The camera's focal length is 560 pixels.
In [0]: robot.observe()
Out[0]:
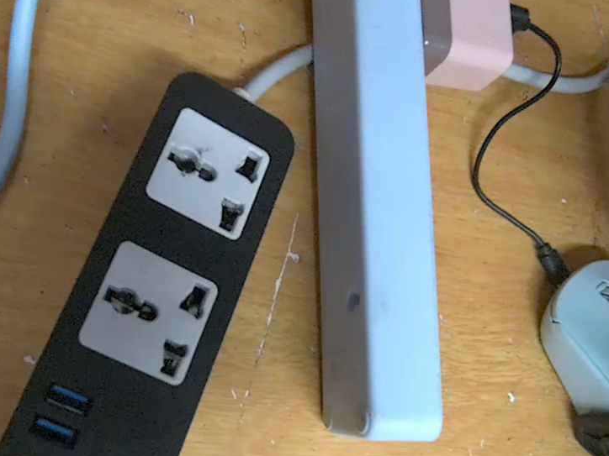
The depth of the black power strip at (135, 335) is 0.170 meters.
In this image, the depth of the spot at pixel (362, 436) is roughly 0.183 meters.
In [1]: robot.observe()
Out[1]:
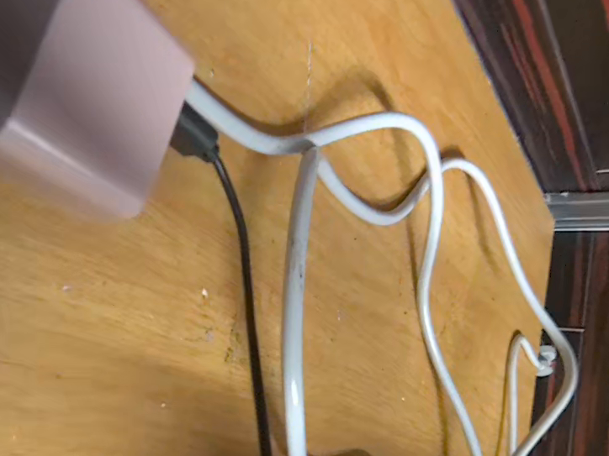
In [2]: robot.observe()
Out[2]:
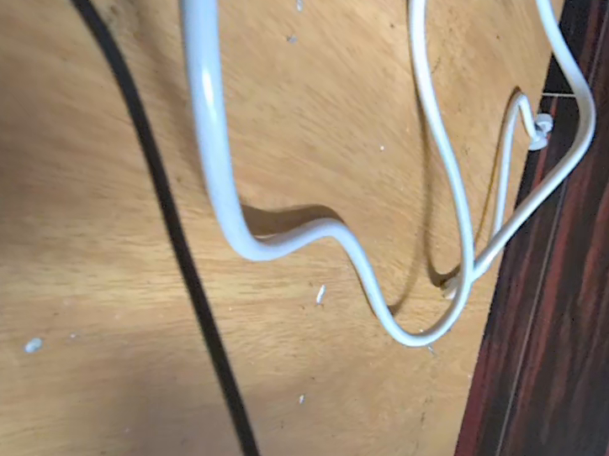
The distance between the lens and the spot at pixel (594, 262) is 0.547 meters.
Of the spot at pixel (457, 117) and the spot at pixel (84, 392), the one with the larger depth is the spot at pixel (457, 117).
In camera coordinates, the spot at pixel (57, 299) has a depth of 0.130 meters.
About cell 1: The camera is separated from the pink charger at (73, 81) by 0.106 meters.
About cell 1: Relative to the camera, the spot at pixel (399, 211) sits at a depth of 0.315 meters.
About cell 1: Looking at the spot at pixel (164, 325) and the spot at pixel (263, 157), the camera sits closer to the spot at pixel (164, 325).
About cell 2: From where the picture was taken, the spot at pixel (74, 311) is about 0.135 meters away.
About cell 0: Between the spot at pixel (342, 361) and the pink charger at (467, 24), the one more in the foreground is the spot at pixel (342, 361).
